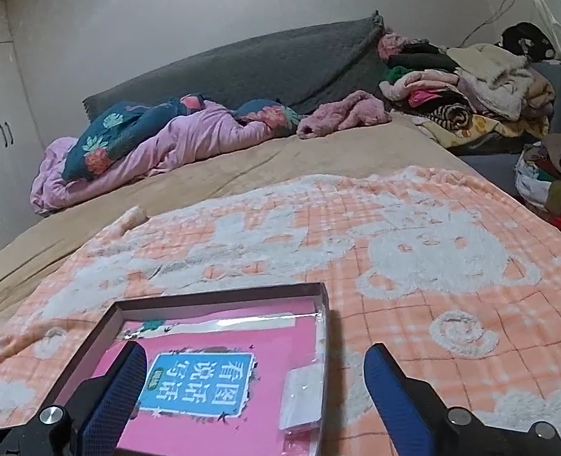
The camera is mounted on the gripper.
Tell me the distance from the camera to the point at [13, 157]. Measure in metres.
Roughly 2.07 metres
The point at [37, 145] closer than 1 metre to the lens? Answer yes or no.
No
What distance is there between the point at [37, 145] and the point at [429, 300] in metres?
Roughly 3.21 metres
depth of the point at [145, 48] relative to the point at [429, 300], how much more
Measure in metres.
Roughly 1.70 metres
